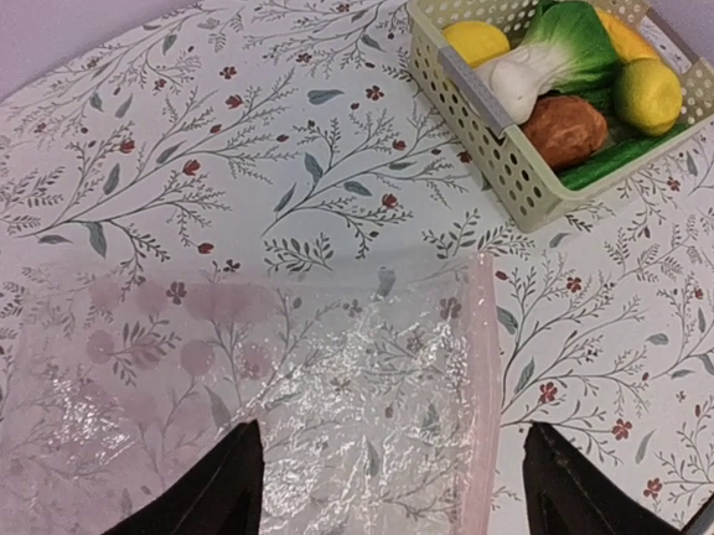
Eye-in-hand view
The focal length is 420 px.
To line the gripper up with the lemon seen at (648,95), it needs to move 8.9 in right.
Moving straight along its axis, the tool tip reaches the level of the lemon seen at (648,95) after 10.8 in.
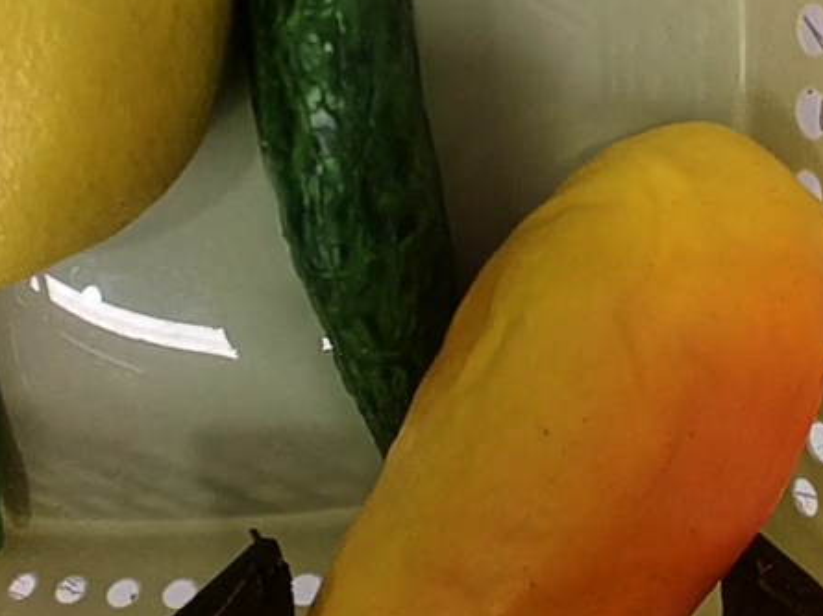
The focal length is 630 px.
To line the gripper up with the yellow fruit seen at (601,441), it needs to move 0.4 in right.
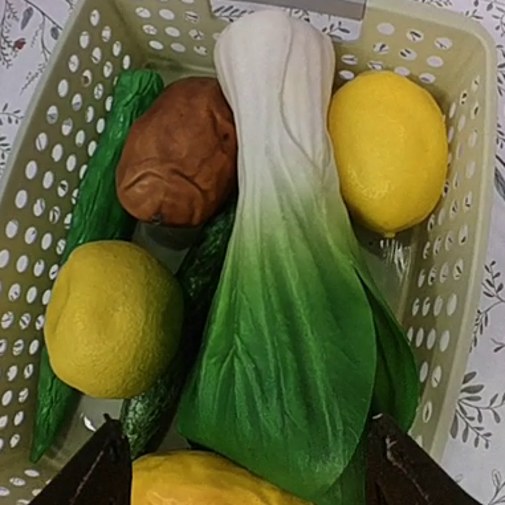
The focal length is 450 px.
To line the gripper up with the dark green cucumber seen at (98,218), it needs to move 3.0 in left.
